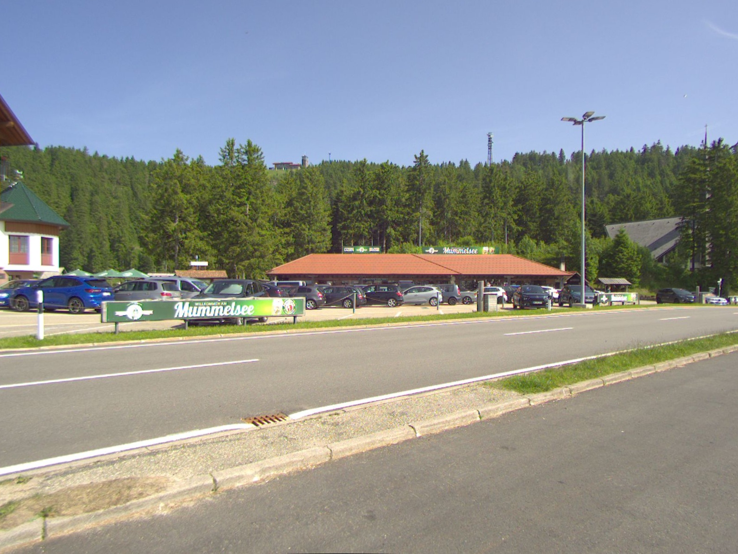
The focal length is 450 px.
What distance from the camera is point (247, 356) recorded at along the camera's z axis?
830cm

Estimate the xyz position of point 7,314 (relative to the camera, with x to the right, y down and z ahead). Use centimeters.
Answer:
(-1348, 135, 1619)

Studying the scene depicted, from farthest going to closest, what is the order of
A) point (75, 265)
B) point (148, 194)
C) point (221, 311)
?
point (148, 194)
point (75, 265)
point (221, 311)

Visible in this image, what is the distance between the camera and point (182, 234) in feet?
200

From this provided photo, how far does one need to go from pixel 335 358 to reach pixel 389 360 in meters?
0.99

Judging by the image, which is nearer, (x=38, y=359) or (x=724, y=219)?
(x=38, y=359)

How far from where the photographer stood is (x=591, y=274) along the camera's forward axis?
227ft

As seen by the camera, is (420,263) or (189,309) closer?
(189,309)

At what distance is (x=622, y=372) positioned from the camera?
7564 mm

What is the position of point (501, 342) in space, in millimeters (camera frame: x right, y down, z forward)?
(3089, 1476, 10822)

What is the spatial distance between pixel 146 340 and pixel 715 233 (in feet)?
264

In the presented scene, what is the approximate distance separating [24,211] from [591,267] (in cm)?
6847

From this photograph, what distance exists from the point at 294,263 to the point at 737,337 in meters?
53.1

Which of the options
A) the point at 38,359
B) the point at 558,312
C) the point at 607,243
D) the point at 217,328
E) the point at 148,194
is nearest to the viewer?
the point at 38,359

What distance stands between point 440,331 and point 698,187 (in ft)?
280

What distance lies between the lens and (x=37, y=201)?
35.0 m

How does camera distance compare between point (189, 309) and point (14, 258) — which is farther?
point (14, 258)

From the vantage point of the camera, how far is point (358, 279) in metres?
60.9

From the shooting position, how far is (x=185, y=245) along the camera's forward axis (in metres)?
59.4

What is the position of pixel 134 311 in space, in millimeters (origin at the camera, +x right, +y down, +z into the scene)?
(-6061, 857, 11387)

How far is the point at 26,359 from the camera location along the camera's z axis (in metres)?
7.46

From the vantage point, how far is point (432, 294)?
33.3m

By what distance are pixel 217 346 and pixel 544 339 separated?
309 inches
